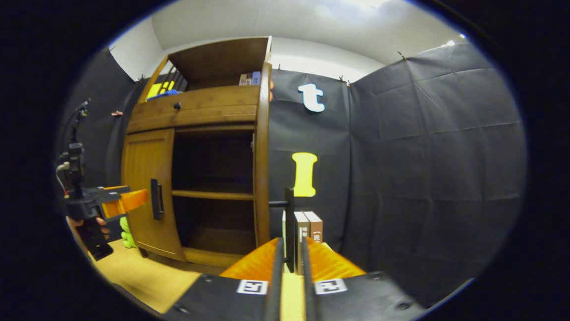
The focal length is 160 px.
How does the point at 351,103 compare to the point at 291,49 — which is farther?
the point at 291,49

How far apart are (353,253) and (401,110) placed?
1168mm

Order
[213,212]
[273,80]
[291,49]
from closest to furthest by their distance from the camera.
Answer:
[213,212] → [273,80] → [291,49]

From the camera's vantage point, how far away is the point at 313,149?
110.4 centimetres

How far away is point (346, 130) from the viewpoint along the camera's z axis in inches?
45.87

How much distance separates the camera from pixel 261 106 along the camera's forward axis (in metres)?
0.16

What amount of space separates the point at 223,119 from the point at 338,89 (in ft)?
3.86

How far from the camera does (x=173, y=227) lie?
383 millimetres

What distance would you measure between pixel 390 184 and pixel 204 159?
3.450 ft

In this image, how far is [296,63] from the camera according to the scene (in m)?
1.29

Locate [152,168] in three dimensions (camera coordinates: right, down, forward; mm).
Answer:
(-437, 23, 394)

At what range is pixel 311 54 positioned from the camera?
1.61 m

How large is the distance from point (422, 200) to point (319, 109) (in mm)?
970

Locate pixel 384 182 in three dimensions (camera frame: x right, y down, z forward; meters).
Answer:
(0.598, 0.143, 0.824)

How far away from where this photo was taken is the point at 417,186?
607mm

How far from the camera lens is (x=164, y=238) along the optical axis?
1.209ft

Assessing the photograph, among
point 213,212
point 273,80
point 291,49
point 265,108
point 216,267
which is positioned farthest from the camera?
point 291,49

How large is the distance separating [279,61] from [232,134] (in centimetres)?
122.9

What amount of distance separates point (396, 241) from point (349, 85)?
1.43 m

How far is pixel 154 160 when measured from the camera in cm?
39.8

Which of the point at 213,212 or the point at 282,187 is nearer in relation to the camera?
the point at 213,212

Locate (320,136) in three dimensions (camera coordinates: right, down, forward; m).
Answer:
(0.252, -0.199, 1.121)
